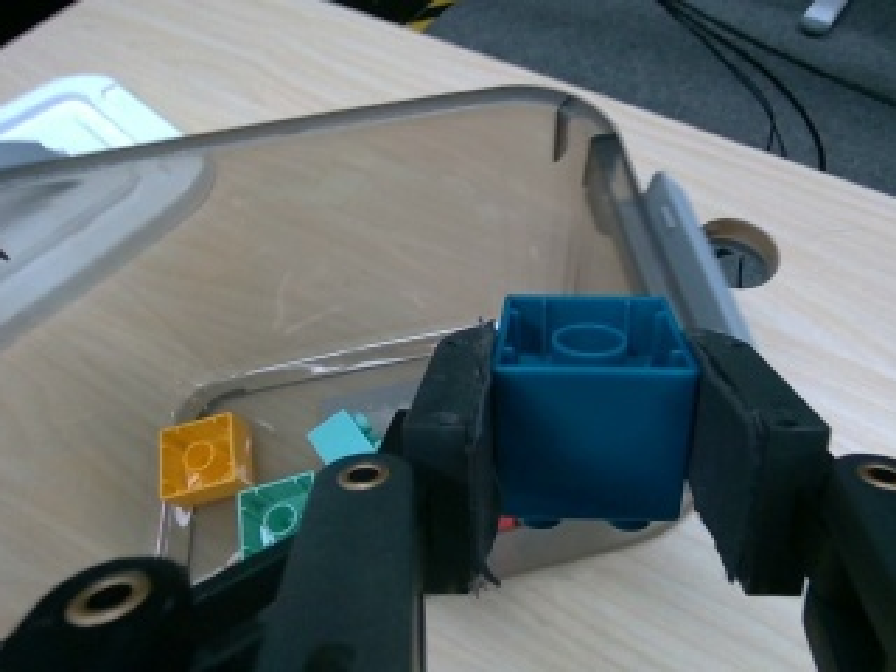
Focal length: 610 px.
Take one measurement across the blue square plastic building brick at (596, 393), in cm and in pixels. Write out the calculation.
Real span ≈ 3.6 cm
Edge pixels: (596, 298), (596, 516)
Span in the image = 516 − 298 = 218 px
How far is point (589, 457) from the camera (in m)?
0.089
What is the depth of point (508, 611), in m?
0.250
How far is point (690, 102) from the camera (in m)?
1.331
